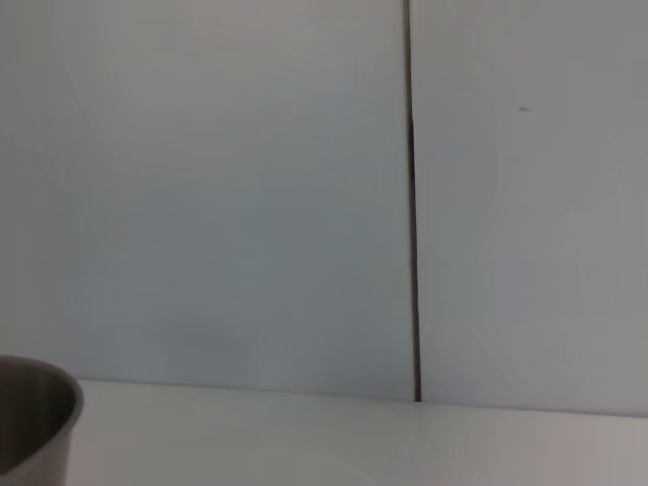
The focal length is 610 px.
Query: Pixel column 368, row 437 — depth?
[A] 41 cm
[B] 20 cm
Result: A
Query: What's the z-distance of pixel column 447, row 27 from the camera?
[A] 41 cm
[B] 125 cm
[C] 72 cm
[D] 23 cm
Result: A
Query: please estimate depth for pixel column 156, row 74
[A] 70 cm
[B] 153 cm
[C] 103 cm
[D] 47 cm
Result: D
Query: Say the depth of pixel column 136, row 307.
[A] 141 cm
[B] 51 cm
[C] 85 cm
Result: B
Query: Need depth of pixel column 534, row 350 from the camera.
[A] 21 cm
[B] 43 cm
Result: B
